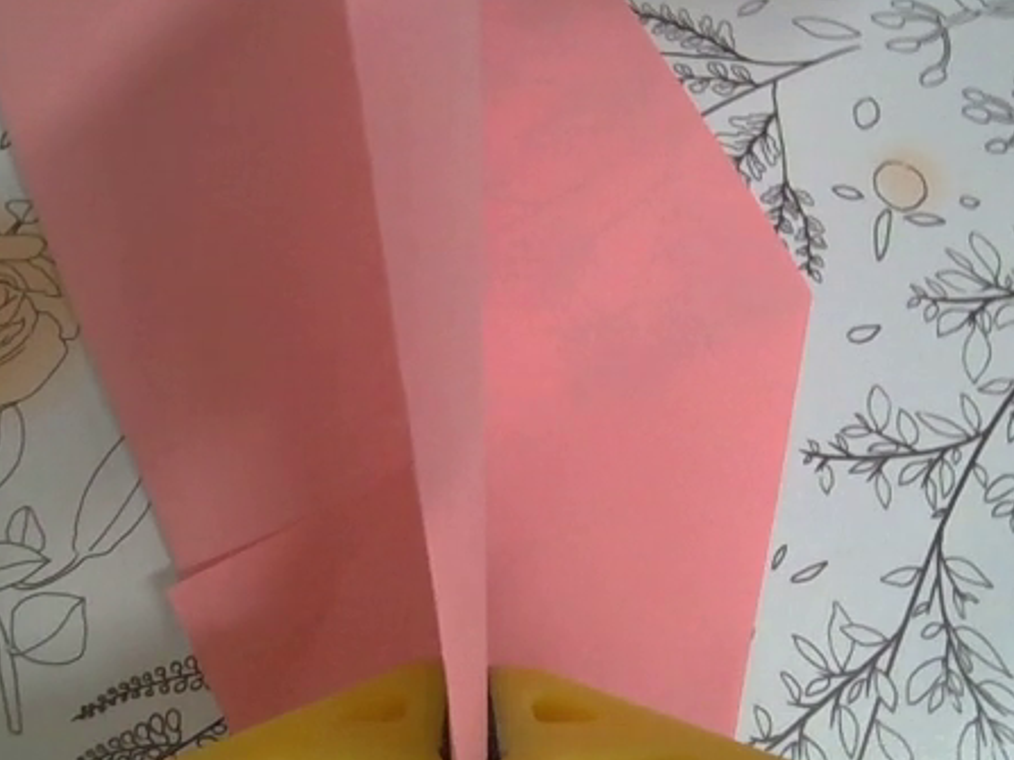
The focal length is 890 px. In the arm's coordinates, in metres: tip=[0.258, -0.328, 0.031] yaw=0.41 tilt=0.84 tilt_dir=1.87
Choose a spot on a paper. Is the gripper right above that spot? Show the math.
Paper: at (606, 289)
Spot straight below the gripper: (456, 707)
Error right in the picture ~ 0.022 m
Error up in the picture ~ 0.057 m
Picture right, in the arm's axes = (cos(yaw), sin(yaw)) = (cos(0.41), sin(0.41)) = (0.917, 0.399)
Picture up, in the arm's axes = (-sin(yaw), cos(yaw)) = (-0.399, 0.917)
Move = error right * picture right + error up * picture up = 0.022 * (0.917, 0.399) + 0.057 * (-0.399, 0.917) = (-0.003, 0.061) m
New position = tip + move = (0.258, -0.328) + (-0.003, 0.061) = (0.255, -0.267) m
Length of the move = sqrt((-0.003)**2 + 0.061**2) = 0.061 m
Lined up (within 0.02 m)? 0.061 >= 0.02, so no
